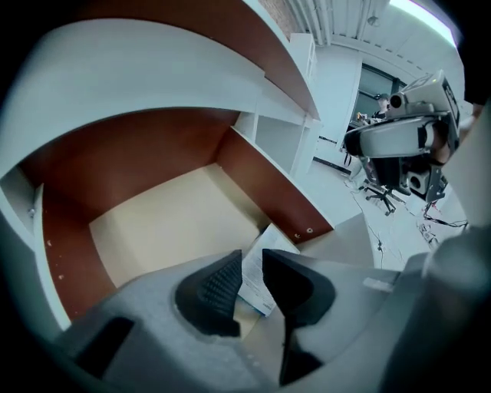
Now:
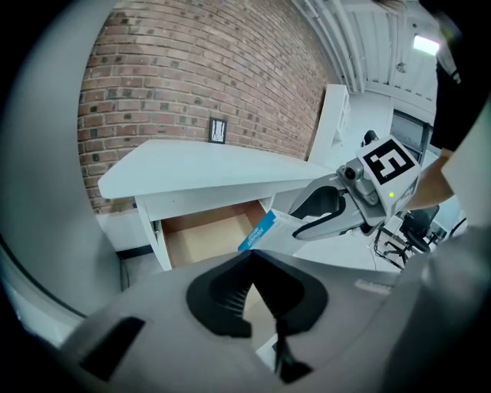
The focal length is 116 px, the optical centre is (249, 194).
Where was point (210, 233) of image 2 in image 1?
[161, 202]
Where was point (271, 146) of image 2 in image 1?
hidden
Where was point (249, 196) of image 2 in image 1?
[214, 96]
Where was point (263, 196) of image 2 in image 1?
[241, 106]
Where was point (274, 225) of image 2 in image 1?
moved
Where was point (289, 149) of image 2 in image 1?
hidden
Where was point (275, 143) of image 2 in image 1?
hidden
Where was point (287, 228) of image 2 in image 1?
moved
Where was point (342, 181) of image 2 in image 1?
moved
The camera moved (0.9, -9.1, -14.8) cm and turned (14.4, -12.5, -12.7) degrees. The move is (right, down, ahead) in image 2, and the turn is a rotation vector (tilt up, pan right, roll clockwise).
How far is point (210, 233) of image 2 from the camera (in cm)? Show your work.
Same point in image 1: (161, 202)
Lens distortion: too large to triangulate
Depth by eye ≈ 33.6 cm
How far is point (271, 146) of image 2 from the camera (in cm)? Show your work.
Same point in image 1: hidden, so can't triangulate
Depth by eye ≈ 104.5 cm
